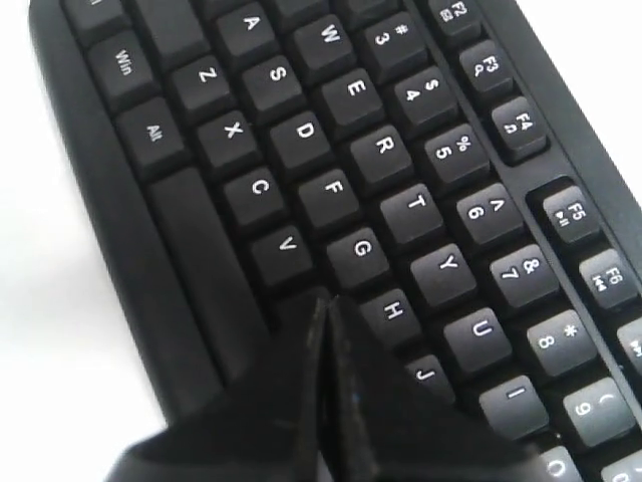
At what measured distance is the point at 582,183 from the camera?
0.460 feet

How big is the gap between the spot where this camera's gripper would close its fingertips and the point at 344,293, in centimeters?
2.2

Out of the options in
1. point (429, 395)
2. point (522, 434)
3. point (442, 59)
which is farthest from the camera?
point (442, 59)

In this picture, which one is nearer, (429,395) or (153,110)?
(429,395)

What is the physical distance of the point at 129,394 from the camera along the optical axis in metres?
0.151

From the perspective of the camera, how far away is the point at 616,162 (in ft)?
0.521

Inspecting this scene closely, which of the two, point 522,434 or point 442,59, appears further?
point 442,59

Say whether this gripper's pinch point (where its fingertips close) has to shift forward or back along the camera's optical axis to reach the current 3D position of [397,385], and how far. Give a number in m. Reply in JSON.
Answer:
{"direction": "back", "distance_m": 0.044}

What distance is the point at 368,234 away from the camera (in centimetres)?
13.8

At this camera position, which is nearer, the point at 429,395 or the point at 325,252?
the point at 429,395

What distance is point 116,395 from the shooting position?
5.96 inches

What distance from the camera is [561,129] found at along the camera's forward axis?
143 mm

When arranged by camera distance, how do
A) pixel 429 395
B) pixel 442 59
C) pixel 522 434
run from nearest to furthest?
pixel 429 395 → pixel 522 434 → pixel 442 59

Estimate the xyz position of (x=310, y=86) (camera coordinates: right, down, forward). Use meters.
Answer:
(-0.003, -0.040, 0.148)

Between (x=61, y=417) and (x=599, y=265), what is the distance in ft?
0.529

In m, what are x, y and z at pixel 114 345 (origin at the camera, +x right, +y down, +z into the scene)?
(-0.063, 0.038, 0.154)

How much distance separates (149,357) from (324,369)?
68 millimetres

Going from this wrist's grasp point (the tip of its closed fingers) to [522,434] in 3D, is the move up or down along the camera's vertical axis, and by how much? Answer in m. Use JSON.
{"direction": "down", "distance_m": 0.020}

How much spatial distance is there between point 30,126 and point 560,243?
0.553 feet

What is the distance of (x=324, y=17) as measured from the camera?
0.149 m

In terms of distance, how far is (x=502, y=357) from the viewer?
0.131 metres

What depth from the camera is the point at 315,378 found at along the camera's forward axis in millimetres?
80

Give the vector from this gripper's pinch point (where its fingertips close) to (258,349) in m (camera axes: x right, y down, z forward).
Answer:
(-0.019, 0.002, 0.016)

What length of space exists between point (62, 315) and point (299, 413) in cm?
11.8

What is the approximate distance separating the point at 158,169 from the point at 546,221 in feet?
0.365

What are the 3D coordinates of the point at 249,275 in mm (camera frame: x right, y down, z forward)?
(-20, 15, 140)
